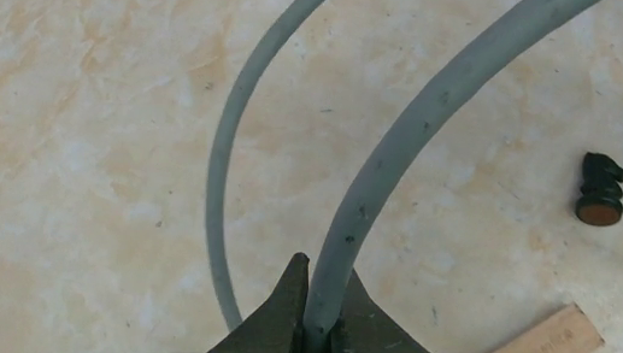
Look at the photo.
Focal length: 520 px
How far from the camera would you say the point at x=541, y=3 is?
1) 39 millimetres
2) 78 millimetres
2
Which has the larger depth value, the point at x=491, y=216 or the point at x=78, y=62?
1) the point at x=491, y=216
2) the point at x=78, y=62
2
Give me the range from the camera to the point at x=64, y=265.
1) 564 millimetres
2) 1641 millimetres
3) 331 millimetres
4) 962 millimetres
3
how far is it the point at x=358, y=121 to the point at x=64, y=265
1) 96 millimetres
2) 209 millimetres
3) 309 millimetres
4) 141 millimetres
2
In this picture, how far from the camera is the point at x=392, y=256?
1) 175 millimetres
2) 917 millimetres
3) 528 millimetres
4) 304 millimetres
4
